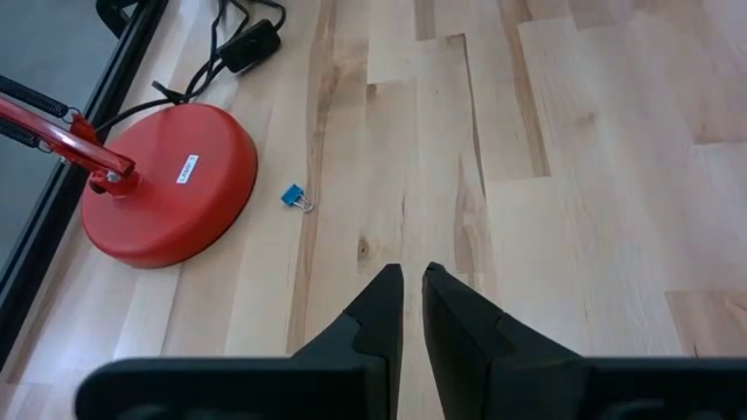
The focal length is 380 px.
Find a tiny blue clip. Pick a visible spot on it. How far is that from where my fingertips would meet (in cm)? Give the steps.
Where the fingertips would meet: pixel (411, 280), depth ≈ 11.0 cm
Tiny blue clip: pixel (294, 198), depth ≈ 28.4 cm
Forward = object depth − fingertip depth = 28.4 − 11.0 = 17.4 cm
Right of the fingertips ≈ -7.2 cm
Down from the fingertips ≈ -3.0 cm
Straight-line distance = √(forward² + right² + down²) = √(17.4² + (-7.2)² + (-3.0)²) = 19.1 cm
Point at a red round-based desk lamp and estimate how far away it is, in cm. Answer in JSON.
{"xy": [172, 179], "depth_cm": 29.0}
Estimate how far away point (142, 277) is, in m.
0.289
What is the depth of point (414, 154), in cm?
28.3
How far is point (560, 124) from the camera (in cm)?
26.6
